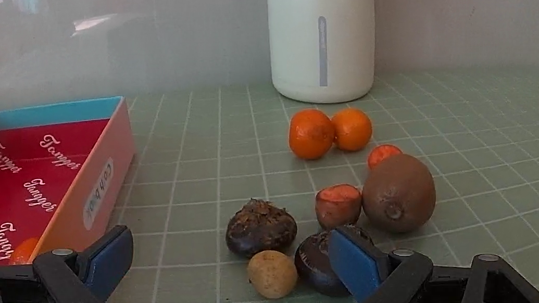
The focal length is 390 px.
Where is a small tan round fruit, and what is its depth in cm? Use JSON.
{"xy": [271, 271], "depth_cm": 19.1}
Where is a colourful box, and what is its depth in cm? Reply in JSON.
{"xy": [36, 177], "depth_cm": 33.6}
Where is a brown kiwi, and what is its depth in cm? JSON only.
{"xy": [398, 193], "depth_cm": 21.5}
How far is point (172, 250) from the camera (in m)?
0.243
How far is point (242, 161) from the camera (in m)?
0.339
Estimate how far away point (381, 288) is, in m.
0.079
